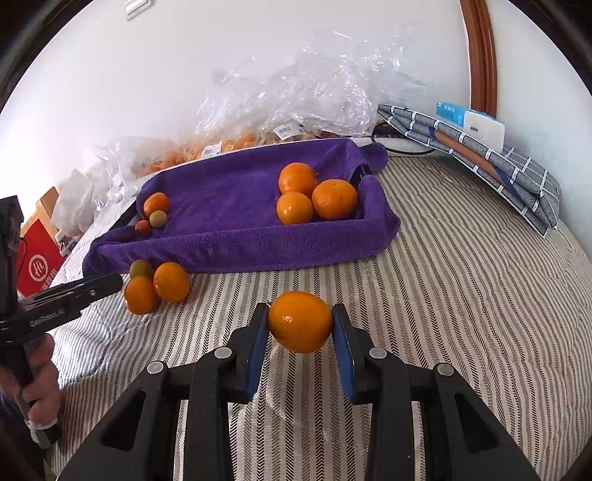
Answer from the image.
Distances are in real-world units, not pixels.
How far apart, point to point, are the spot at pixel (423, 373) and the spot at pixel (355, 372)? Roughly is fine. Estimated: 27 mm.
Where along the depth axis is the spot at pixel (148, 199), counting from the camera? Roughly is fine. Estimated at 268 mm.
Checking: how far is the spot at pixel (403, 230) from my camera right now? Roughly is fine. About 196 mm from the camera.
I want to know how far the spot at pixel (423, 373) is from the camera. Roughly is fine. Close to 67 mm.
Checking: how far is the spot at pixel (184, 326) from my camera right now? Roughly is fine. Depth: 155 mm.
